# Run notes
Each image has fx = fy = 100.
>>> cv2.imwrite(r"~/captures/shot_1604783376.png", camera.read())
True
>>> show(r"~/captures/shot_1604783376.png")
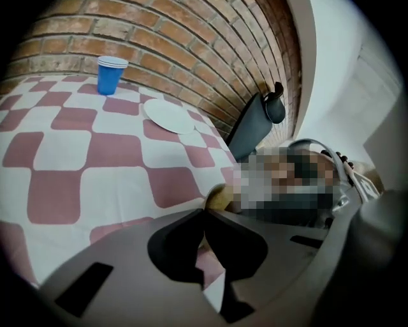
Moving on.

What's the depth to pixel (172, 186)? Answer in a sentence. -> Measured from the camera, pixel (172, 186) is 153 millimeters away.
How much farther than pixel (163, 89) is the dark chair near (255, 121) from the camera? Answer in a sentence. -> From the camera, the dark chair near (255, 121) is more distant than pixel (163, 89) by 192 millimeters.
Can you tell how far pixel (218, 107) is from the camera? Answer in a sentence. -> Judging by eye, pixel (218, 107) is 505 millimeters from the camera.
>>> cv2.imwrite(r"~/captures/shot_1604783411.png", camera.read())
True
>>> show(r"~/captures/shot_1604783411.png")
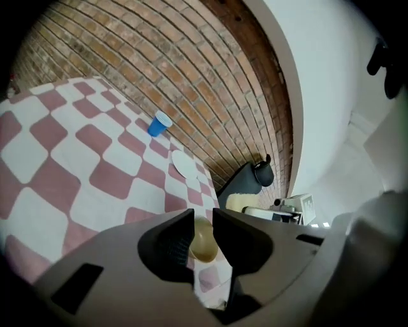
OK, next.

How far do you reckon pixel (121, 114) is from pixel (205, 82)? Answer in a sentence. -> Going straight from pixel (121, 114) to pixel (205, 82) covers 365 millimeters.
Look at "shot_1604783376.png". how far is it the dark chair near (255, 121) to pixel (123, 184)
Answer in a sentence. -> Measured point to point, the dark chair near (255, 121) and pixel (123, 184) are 627 millimeters apart.
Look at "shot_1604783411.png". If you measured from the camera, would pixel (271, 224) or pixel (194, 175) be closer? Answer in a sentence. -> Pixel (271, 224) and pixel (194, 175) differ in depth, and the closer of them is pixel (271, 224).
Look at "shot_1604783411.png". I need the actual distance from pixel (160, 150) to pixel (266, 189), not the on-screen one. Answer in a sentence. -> The Euclidean distance from pixel (160, 150) to pixel (266, 189) measures 1430 millimeters.
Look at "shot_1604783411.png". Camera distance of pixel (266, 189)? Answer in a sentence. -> The range from the camera to pixel (266, 189) is 1220 millimeters.
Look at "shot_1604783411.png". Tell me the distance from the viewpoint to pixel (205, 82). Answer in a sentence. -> Pixel (205, 82) has a depth from the camera of 363 millimeters.
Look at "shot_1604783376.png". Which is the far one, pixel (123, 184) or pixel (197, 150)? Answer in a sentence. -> Depth comparison of pixel (123, 184) and pixel (197, 150): the farther is pixel (197, 150).
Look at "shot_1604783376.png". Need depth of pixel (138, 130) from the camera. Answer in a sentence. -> The camera is separated from pixel (138, 130) by 165 millimeters.
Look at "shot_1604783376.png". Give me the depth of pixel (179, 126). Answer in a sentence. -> From where the picture was taken, pixel (179, 126) is about 260 millimeters away.
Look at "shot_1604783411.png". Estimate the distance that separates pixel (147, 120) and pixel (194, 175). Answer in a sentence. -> The 3D distance between pixel (147, 120) and pixel (194, 175) comes to 341 millimeters.
